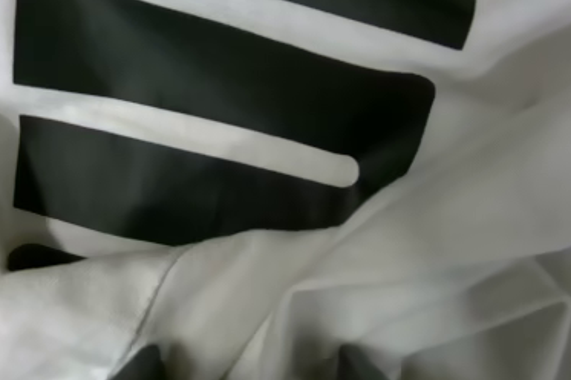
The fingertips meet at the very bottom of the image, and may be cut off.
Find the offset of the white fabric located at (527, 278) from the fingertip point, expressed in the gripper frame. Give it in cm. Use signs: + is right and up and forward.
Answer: 5.3, 1.7, 0.7
